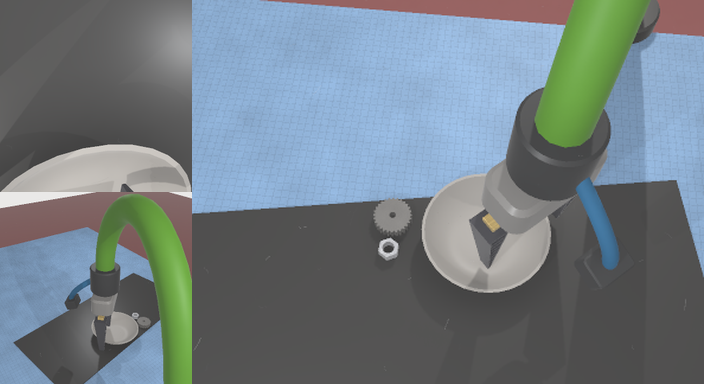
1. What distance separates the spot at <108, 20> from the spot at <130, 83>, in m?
0.036
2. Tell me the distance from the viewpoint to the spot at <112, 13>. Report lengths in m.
0.107
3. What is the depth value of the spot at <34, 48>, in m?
0.101
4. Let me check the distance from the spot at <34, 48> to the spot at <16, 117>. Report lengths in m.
0.039
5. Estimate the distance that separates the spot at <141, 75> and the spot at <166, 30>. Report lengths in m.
0.031
